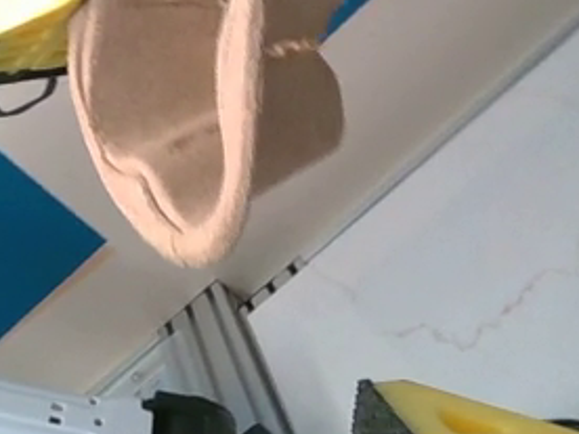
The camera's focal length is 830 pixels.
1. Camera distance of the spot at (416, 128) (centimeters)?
90.4 centimeters
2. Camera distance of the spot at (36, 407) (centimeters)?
55.2 centimeters
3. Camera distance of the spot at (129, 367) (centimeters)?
91.3 centimeters
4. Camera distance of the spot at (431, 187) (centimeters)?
79.8 centimeters
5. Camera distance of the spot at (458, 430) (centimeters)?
8.5 centimeters
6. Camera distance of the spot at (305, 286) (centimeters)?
82.3 centimeters
